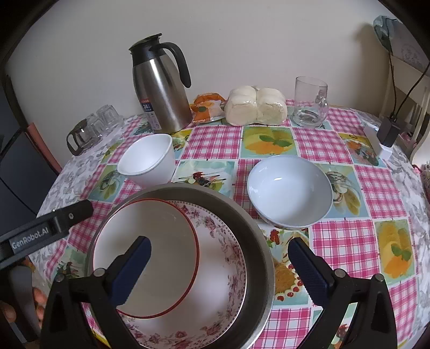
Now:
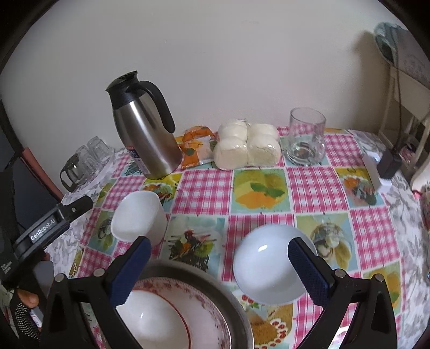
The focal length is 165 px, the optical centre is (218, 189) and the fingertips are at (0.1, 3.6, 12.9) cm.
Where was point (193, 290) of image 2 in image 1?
[202, 211]
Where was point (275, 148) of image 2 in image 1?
[282, 105]
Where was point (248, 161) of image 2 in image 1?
[257, 117]
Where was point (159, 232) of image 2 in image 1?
[167, 173]
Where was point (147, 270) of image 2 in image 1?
[152, 195]
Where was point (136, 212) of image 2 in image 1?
[146, 152]
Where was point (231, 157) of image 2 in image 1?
[241, 112]
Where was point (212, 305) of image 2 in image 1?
[225, 227]
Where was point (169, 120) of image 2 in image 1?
[186, 75]
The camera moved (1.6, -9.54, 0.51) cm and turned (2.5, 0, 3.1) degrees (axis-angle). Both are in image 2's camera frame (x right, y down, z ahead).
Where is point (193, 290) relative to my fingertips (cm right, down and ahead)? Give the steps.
In image 1: (202, 211)
Lens distortion: too large to triangulate
Depth by eye ≈ 18.2 cm
Right of the camera ≈ -3.2 cm
Down from the camera ≈ 13.0 cm
From the fingertips = (right, down, depth) - fingertips = (-3.2, 13.0, 18.2) - (0.1, 3.6, 12.9) = (-3.3, 9.4, 5.3) cm
Would closing now pinch that exact spot? no
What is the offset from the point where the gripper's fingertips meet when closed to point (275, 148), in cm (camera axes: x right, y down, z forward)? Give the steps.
In image 1: (282, 105)
Lens distortion: too large to triangulate
Depth by eye ≈ 31.7 cm
Right of the camera ≈ 11.8 cm
Down from the camera ≈ -8.4 cm
From the fingertips = (right, down, depth) - fingertips = (11.8, -8.4, 31.7) - (0.1, 3.6, 12.9) = (11.7, -12.0, 18.8) cm
Would closing now pinch that exact spot? no
